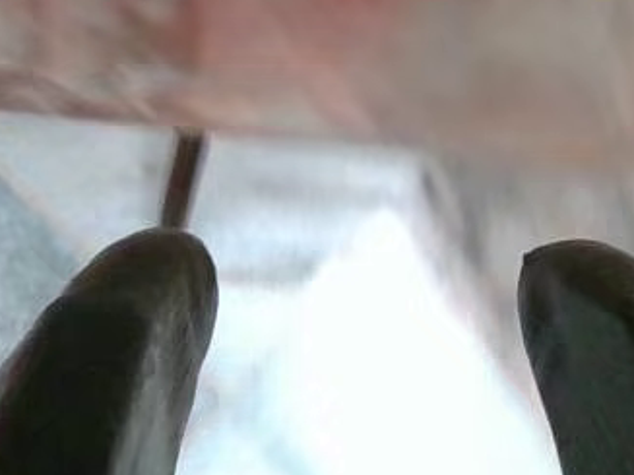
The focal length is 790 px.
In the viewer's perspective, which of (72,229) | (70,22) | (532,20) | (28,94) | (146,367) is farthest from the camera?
(72,229)

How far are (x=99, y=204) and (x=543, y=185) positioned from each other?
40.2cm

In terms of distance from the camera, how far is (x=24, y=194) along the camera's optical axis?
670 mm

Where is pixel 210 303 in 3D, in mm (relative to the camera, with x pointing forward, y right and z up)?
(104, -14, -9)

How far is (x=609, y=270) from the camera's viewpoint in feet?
0.28

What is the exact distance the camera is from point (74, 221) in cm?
67.3

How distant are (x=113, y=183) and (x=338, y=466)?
0.31 metres

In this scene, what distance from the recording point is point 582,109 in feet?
1.16

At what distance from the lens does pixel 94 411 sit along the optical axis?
6.2 cm

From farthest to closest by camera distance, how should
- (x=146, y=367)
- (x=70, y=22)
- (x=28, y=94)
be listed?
(x=28, y=94)
(x=70, y=22)
(x=146, y=367)

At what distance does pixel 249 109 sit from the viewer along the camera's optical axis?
399mm

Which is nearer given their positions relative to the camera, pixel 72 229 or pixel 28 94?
pixel 28 94

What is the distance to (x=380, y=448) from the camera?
687mm

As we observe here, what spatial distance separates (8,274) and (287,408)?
0.855 feet

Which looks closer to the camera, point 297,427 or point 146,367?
point 146,367

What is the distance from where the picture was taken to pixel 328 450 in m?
0.68

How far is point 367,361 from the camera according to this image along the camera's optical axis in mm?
694

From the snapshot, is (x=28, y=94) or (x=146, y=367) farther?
(x=28, y=94)

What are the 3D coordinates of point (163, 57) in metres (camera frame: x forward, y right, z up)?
(0.350, -0.069, 0.081)

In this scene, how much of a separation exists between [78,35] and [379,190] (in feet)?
1.34

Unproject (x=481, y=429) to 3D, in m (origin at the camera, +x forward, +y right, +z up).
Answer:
(0.699, 0.147, -0.172)

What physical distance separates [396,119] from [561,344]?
12.30 inches

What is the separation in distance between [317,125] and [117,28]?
0.12 metres
